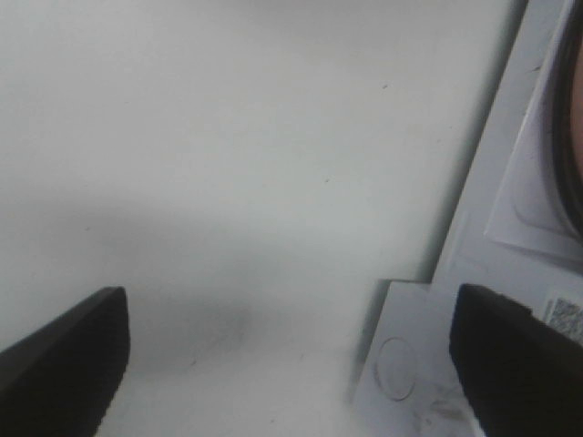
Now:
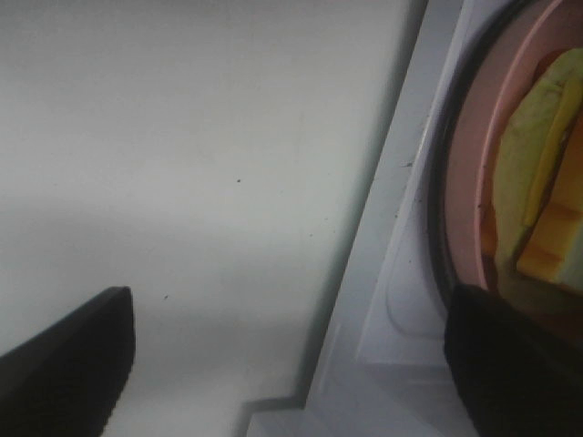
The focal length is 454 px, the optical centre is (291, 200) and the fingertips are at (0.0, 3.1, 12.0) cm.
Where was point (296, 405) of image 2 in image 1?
[423, 282]
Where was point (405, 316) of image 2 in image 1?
[527, 207]
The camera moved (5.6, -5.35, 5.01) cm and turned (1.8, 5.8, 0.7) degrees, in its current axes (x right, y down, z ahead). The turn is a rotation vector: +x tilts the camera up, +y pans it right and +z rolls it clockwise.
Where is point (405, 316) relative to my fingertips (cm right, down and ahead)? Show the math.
Match in image 1: (527, 207)
Lens distortion: small
Without the rotation = (527, 207) rotated by (-1.8, -5.8, -0.7) degrees = (472, 218)
Parallax in y = 218 - 316 = -98 px
Pixels from centre = 218 - 200 = 18 px
Depth = (focal length * move down - pixels from centre * move ahead) / parallax = (454 * (-5.35) - 18 * 5.01) / (-98) = (-2428.9 - 90.18) / (-98) = -2519.08 / (-98) = 25.7 cm
Right of the camera = (x - centre x) * depth / focal length = (405 - 291) * 25.7 / 454 = 6.5 cm
Down from the camera = (y - centre y) * depth / focal length = (316 - 200) * 25.7 / 454 = 6.6 cm
From the fingertips = (right, down, depth) - fingertips = (6.5, 6.6, 25.7) - (0.0, 3.1, 12.0) = (6.5, 3.5, 13.7) cm
Between the fingers? no
